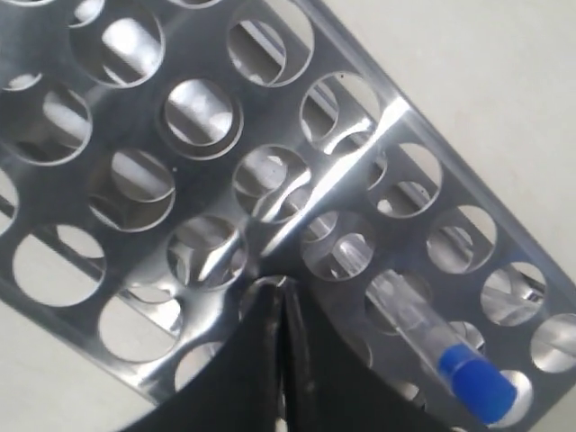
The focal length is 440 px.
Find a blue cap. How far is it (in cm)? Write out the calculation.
Position in the image: (479, 384)
Edge pixels: (459, 399), (493, 365)
Apparent size = √((493 − 459)² + (399 − 365)²) = 48 px
Physical size ≈ 1.1 cm
Distance = focal length × physical size ÷ apparent size = 440 × 1.1 ÷ 48 = 10.1 cm
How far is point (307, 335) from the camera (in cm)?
8.9
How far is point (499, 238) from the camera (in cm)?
13.2
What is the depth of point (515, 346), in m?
0.141
